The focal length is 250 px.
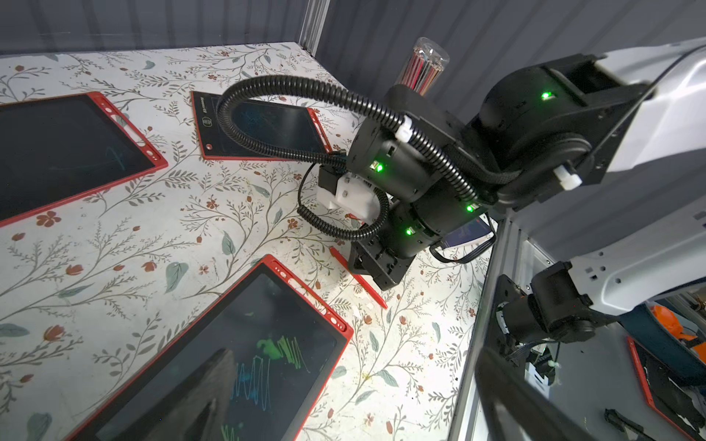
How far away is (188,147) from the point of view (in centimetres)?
35.5

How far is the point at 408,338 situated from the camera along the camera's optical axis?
0.342 meters

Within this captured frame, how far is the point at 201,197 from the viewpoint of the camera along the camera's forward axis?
32.3 centimetres

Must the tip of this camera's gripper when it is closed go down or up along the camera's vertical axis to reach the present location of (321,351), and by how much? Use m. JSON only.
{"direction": "down", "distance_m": 0.090}

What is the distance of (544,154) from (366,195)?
157 mm

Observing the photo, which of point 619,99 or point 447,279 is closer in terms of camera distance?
point 619,99

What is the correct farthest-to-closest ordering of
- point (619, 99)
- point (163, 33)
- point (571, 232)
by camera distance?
point (571, 232)
point (163, 33)
point (619, 99)

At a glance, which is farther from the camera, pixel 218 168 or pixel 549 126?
pixel 218 168

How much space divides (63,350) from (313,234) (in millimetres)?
256

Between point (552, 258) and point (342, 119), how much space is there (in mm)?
625

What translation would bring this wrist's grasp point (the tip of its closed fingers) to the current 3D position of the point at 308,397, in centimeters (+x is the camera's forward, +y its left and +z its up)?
(15.8, 4.6, -12.0)

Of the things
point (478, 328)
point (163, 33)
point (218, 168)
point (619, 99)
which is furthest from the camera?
point (163, 33)

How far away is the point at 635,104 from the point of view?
0.132 metres

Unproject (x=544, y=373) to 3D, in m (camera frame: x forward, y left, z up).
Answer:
(0.413, -0.319, -0.240)

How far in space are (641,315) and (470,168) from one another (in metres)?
0.759

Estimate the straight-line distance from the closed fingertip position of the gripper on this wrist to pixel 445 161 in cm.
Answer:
12.2

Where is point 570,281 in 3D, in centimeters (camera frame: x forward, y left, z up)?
(32.9, -28.9, -7.7)

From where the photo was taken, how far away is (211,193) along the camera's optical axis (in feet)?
1.089

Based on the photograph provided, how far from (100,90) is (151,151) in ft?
0.395

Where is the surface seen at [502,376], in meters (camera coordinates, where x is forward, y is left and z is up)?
(0.078, -0.047, -0.047)

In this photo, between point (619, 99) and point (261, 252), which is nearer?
point (619, 99)

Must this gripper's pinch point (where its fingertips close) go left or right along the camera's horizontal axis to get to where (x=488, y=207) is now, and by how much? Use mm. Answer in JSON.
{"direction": "right", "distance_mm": 93}

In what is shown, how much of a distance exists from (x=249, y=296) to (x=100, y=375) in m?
0.125

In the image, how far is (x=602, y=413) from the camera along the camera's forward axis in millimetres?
420

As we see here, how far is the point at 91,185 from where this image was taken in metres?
0.273

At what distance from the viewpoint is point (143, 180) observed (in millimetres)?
303

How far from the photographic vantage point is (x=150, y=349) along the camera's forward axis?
22.5cm
